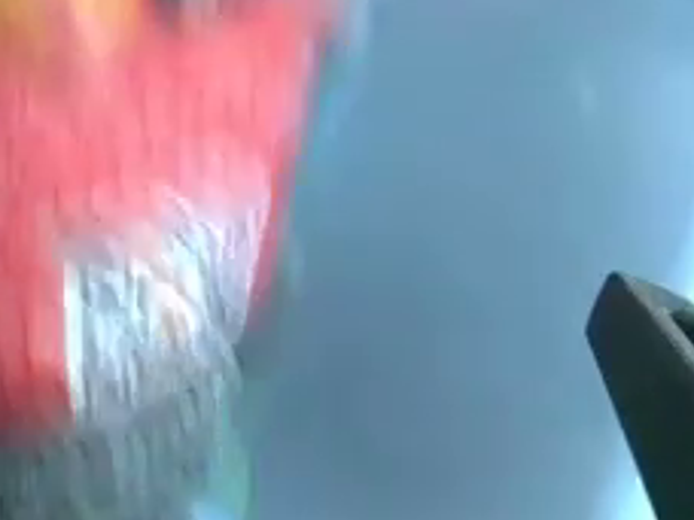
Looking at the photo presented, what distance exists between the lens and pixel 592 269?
0.29 m

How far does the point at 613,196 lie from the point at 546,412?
0.231ft

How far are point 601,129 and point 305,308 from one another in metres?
0.10

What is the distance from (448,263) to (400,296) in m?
0.02

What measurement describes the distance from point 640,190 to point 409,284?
0.08 metres

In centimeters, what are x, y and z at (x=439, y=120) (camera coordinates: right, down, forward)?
(2.4, -3.8, 29.5)

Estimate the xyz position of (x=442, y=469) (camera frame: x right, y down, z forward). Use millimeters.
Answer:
(22, 51, 248)

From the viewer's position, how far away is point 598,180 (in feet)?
0.99

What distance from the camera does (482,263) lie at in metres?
0.28

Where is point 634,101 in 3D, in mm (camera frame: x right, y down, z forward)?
(80, -45, 319)

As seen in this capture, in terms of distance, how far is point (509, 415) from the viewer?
0.861 ft

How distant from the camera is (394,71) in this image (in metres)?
0.30

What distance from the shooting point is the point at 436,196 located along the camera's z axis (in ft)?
0.93

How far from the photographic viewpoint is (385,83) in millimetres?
295

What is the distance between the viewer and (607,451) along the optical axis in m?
0.26

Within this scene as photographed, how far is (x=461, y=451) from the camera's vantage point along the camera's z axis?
9.94 inches
